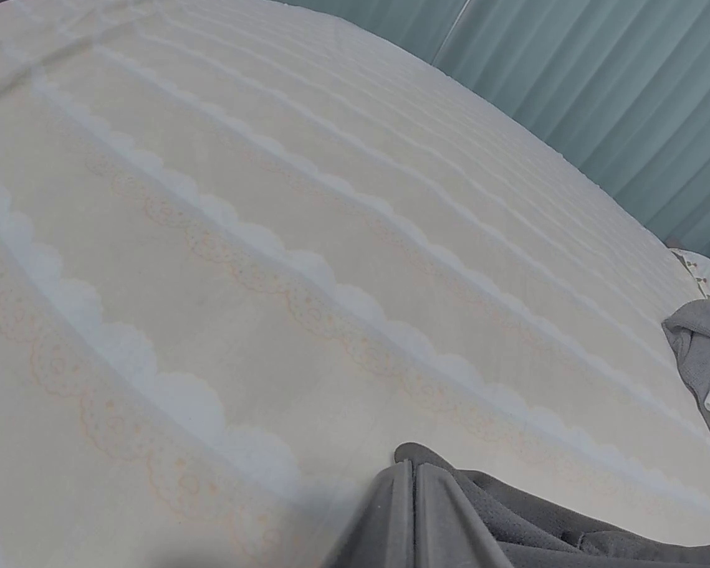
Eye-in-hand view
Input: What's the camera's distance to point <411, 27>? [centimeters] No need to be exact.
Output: 121 centimeters
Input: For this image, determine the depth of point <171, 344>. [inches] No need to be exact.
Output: 4 inches
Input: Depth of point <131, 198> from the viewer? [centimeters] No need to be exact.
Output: 14 centimeters
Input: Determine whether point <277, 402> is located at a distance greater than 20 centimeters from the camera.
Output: Nope
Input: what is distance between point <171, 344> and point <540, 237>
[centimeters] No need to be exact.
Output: 32 centimeters
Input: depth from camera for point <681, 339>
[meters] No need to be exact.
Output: 0.27 meters
